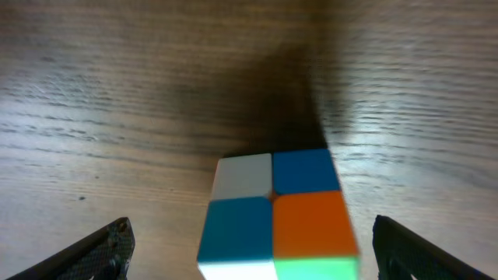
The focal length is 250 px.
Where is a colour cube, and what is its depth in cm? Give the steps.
Location: (278, 236)
Opposite edges: (207, 214), (347, 214)
Span in pixels = 347 - 207 = 140 px
Actual span ≈ 4.8 cm
Depth = focal length * actual span / span in pixels = 250 * 4.8 / 140 = 8.6 cm
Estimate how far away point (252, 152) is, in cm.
11.5
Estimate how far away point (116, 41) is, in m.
0.089
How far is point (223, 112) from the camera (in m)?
0.103
